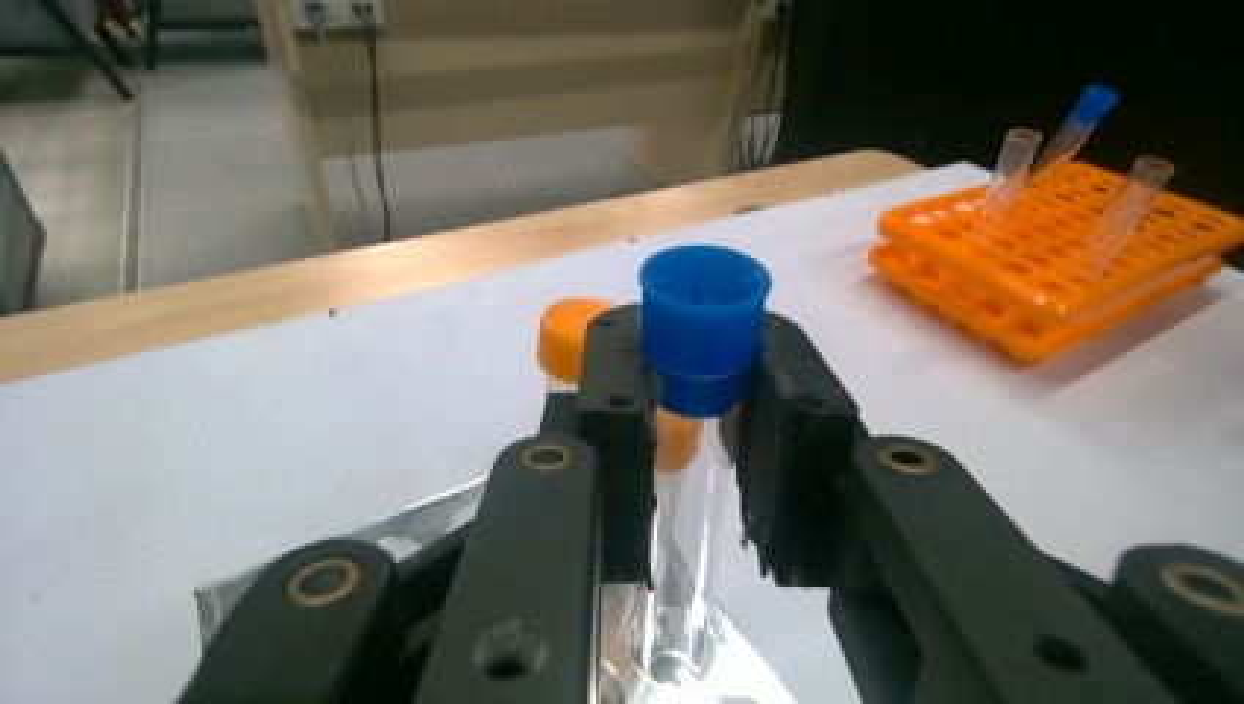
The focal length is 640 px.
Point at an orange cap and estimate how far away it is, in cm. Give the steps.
Location: (567, 315)
Endpoints: (548, 375), (582, 299)
Apparent size = √((582 − 548)² + (375 − 299)²) = 83 px
True size ≈ 1.9 cm
Distance = focal length × true size / apparent size = 640 × 1.9 / 83 = 14.7 cm
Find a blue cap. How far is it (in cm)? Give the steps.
Location: (702, 283)
Endpoints: (705, 247), (705, 418)
Apparent size = 418 − 247 = 171 px
True size ≈ 2.6 cm
Distance = focal length × true size / apparent size = 640 × 2.6 / 171 = 9.7 cm
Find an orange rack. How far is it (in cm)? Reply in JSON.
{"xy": [1004, 283], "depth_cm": 34.2}
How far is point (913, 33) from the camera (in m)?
1.29
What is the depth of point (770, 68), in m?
1.77
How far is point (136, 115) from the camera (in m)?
2.51
